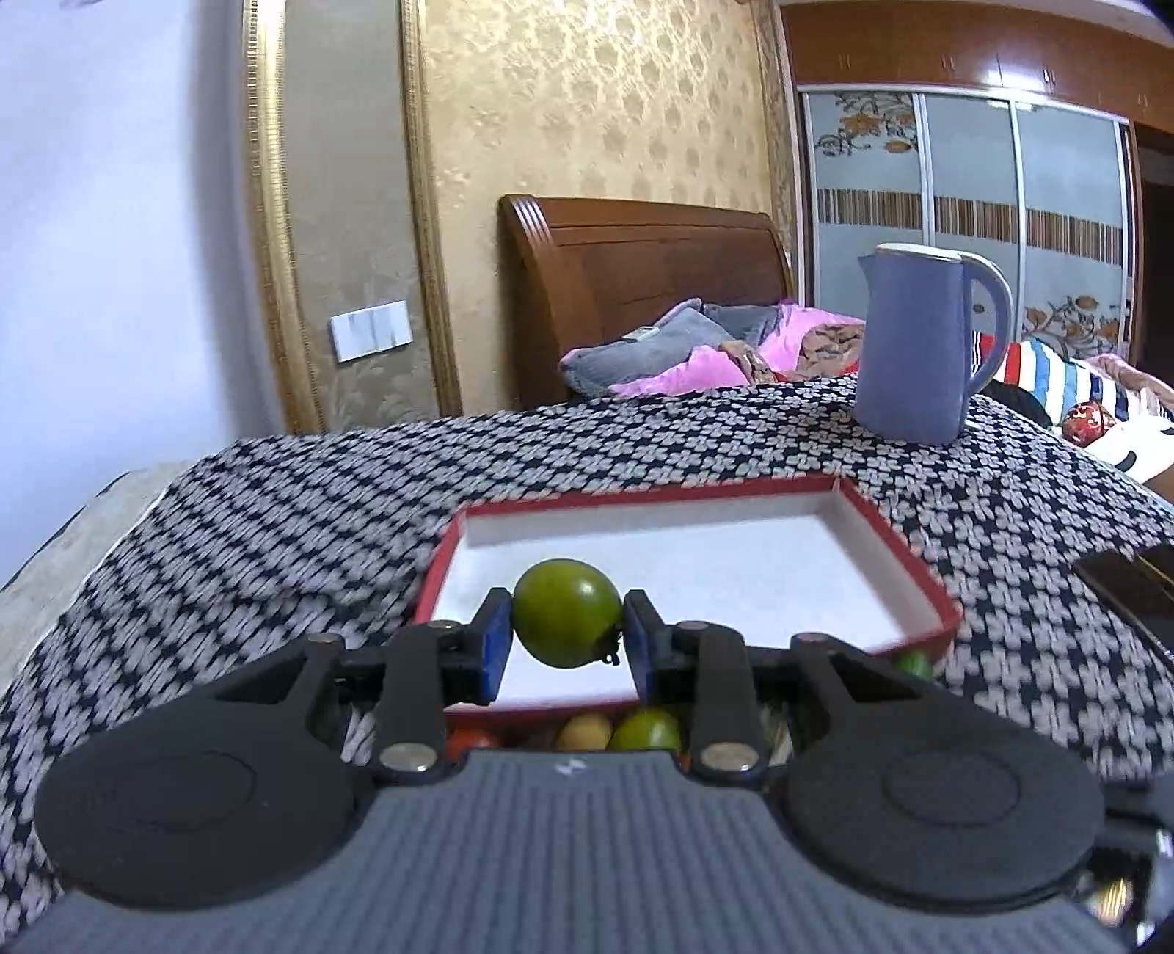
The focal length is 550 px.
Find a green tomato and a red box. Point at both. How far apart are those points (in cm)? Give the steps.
Green tomato: at (566, 621), depth ≈ 13.8 cm
Red box: at (910, 580), depth ≈ 31.4 cm
Gap across the image ≈ 23.6 cm
Depth gap = 31.4 - 13.8 = 17.6 cm
Straight-line distance = √(gap across the image² + depth gap²) = √(23.6² + 17.6²) = 29.4 cm
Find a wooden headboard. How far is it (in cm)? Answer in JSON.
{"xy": [646, 287], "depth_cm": 159.5}
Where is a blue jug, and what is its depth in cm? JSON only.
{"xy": [921, 342], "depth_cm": 52.9}
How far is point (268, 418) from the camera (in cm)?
95.3
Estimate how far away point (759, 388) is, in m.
0.75
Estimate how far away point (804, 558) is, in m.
0.38
